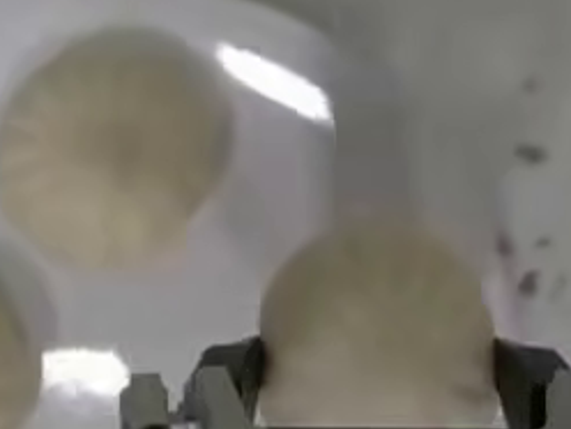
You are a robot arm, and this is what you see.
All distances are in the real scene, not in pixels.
Straight-line distance, the point at (166, 174) to the point at (12, 148): 65 mm.
From the lens, the point at (139, 183) is about 336 mm away.
The distance from the camera to the point at (12, 148) is 326 mm.
